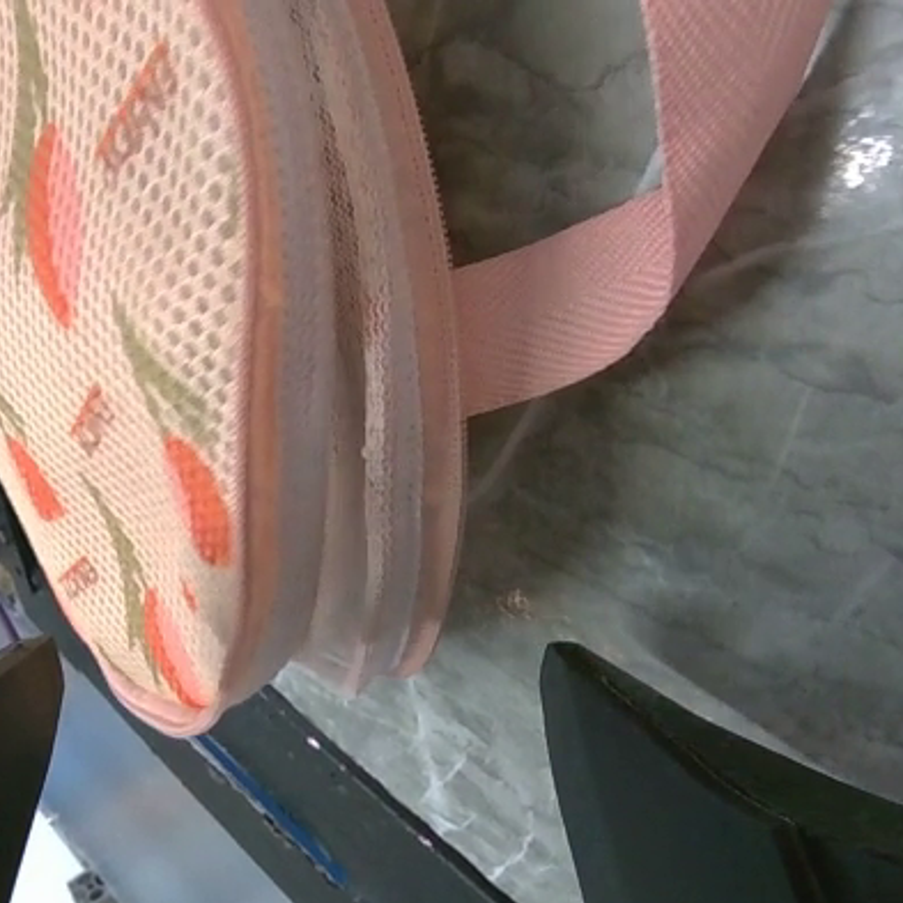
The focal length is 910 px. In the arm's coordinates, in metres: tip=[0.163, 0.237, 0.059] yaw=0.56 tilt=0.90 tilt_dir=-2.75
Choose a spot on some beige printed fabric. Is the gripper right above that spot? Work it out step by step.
Beige printed fabric: at (58, 139)
Spot straight below the gripper: (298, 657)
Gap right in the image ~ -0.050 m
Gap up in the image ~ 0.071 m
Image right, in the arm's axes = (cos(yaw), sin(yaw)) = (cos(0.56), sin(0.56)) = (0.847, 0.531)
Image up, in the arm's axes = (-sin(yaw), cos(yaw)) = (-0.531, 0.847)
Move = gap right * image right + gap up * image up = -0.050 * (0.847, 0.531) + 0.071 * (-0.531, 0.847) = (-0.080, 0.034) m
Target = tip + move = (0.163, 0.237) + (-0.080, 0.034) = (0.083, 0.271) m
Length of the move = sqrt((-0.080)**2 + 0.034**2) = 0.087 m
Lined up (within 0.02 m)? 0.087 >= 0.02, so no
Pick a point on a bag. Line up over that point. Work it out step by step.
Bag: at (221, 345)
Spot straight below the gripper: (298, 657)
Gap right in the image ~ -0.007 m
Gap up in the image ~ 0.056 m
Image right, in the arm's axes = (cos(yaw), sin(yaw)) = (cos(0.56), sin(0.56)) = (0.847, 0.531)
Image up, in the arm's axes = (-sin(yaw), cos(yaw)) = (-0.531, 0.847)
Move = gap right * image right + gap up * image up = -0.007 * (0.847, 0.531) + 0.056 * (-0.531, 0.847) = (-0.036, 0.044) m
Target = tip + move = (0.163, 0.237) + (-0.036, 0.044) = (0.127, 0.281) m
Length of the move = sqrt((-0.036)**2 + 0.044**2) = 0.057 m
Already lined up (within 0.02 m)? 0.057 >= 0.02, so no
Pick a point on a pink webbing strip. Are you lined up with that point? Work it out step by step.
Pink webbing strip: at (557, 309)
Spot straight below the gripper: (298, 657)
Gap right in the image ~ 0.013 m
Gap up in the image ~ 0.057 m
Image right, in the arm's axes = (cos(yaw), sin(yaw)) = (cos(0.56), sin(0.56)) = (0.847, 0.531)
Image up, in the arm's axes = (-sin(yaw), cos(yaw)) = (-0.531, 0.847)
Move = gap right * image right + gap up * image up = 0.013 * (0.847, 0.531) + 0.057 * (-0.531, 0.847) = (-0.019, 0.055) m
Target = tip + move = (0.163, 0.237) + (-0.019, 0.055) = (0.144, 0.292) m
Length of the move = sqrt((-0.019)**2 + 0.055**2) = 0.058 m
Lined up (within 0.02 m)? 0.058 >= 0.02, so no
